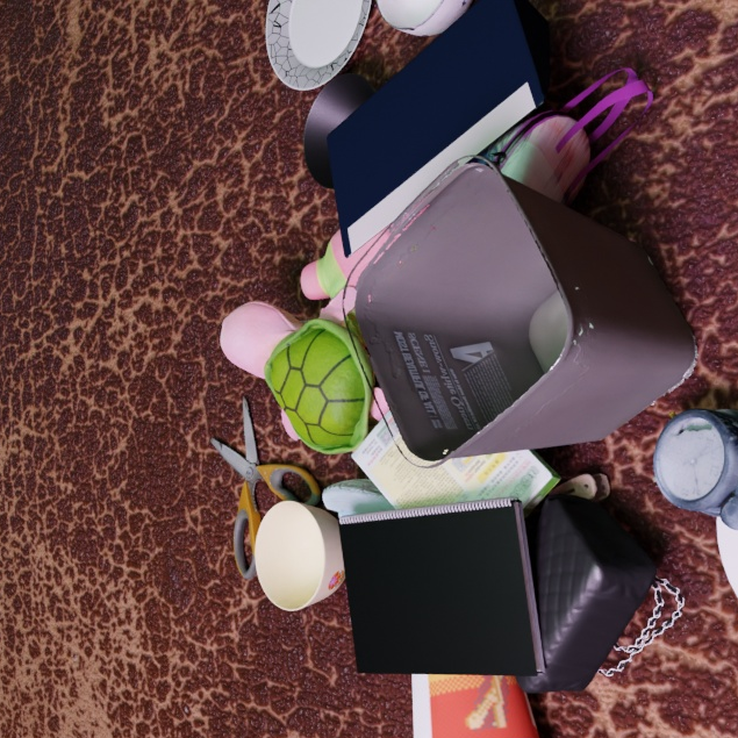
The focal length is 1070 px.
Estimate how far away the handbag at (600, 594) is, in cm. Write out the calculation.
Edge pixels: (576, 496), (576, 691)
Actual span across the view ~ 17.1 cm
Span in the image = 691 - 496 = 195 px
Depth = focal length * actual span / span in the image = 1070 * 17.1 / 195 = 93.8 cm
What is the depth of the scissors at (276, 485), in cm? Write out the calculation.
Edge pixels: (242, 400), (251, 579)
Actual span across the view ~ 21.9 cm
Span in the image = sqrt((251 - 242)**2 + (579 - 400)**2) = 179 px
Depth = focal length * actual span / span in the image = 1070 * 21.9 / 179 = 130.9 cm
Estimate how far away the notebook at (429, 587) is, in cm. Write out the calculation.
Edge pixels: (344, 586), (534, 586)
Actual span across the view ~ 16.9 cm
Span in the image = 534 - 344 = 190 px
Depth = focal length * actual span / span in the image = 1070 * 16.9 / 190 = 95.2 cm
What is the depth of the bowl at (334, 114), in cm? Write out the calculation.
Edge pixels: (358, 74), (313, 178)
Actual span across the view ~ 12.5 cm
Span in the image = sqrt((358 - 313)**2 + (178 - 74)**2) = 113 px
Depth = focal length * actual span / span in the image = 1070 * 12.5 / 113 = 118.4 cm
